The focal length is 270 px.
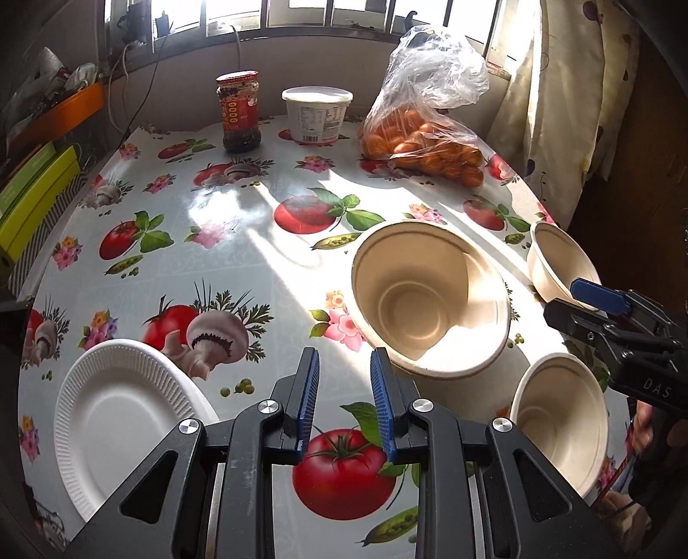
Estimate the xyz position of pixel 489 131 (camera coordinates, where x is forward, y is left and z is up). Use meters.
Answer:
(0.587, -0.433, 0.461)

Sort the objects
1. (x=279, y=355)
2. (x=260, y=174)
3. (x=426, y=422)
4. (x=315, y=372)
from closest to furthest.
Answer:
(x=426, y=422) < (x=315, y=372) < (x=279, y=355) < (x=260, y=174)

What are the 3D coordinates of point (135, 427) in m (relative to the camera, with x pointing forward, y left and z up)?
(0.134, 0.158, -0.107)

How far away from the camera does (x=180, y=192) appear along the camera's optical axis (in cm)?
29.8

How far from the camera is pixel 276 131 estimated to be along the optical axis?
16.98 inches

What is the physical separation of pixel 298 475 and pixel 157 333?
16.0 cm

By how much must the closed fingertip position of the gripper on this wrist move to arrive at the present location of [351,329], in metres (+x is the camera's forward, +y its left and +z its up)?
(0.076, -0.008, 0.002)

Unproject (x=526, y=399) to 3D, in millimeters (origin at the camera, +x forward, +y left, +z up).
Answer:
(159, -147, -88)

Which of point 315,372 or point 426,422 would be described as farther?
point 315,372

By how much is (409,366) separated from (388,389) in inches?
2.41

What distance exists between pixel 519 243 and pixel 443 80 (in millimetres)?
246

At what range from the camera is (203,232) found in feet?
0.837

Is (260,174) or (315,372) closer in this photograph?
(315,372)

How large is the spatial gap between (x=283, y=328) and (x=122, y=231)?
0.873 feet

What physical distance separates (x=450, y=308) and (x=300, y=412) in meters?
0.178

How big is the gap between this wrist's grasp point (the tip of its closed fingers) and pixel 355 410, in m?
0.065

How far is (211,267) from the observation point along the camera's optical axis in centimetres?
22.9

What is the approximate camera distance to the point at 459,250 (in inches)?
8.22

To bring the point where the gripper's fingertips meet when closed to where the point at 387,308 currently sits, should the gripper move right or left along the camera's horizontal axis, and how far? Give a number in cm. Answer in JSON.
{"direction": "right", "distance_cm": 3.8}

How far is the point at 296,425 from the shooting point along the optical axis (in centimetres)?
7.4

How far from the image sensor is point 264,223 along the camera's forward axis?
26.9 cm

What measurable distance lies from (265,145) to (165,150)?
0.224m

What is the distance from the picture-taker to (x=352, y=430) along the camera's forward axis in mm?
162

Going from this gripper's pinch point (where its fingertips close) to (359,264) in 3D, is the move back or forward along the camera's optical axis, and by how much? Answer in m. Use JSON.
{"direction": "forward", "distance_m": 0.055}

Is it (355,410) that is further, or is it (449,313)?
(449,313)

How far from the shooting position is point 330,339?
20.1 centimetres

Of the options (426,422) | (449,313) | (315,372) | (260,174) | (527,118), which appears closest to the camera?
(426,422)
